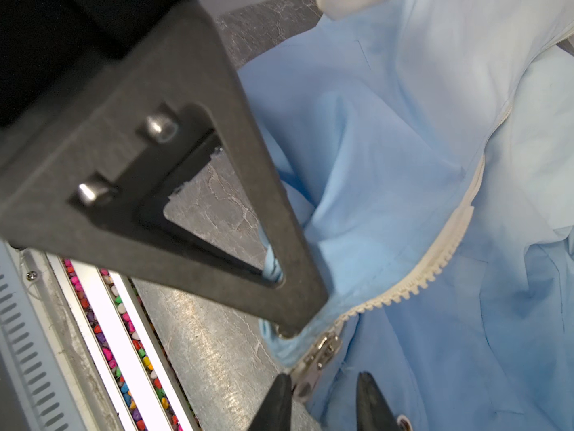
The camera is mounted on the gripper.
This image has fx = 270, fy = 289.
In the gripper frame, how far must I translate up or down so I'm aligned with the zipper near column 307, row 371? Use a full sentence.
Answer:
Looking through the wrist camera, the vertical separation between the gripper's forward line and the zipper near column 307, row 371 is 0.5 cm up.
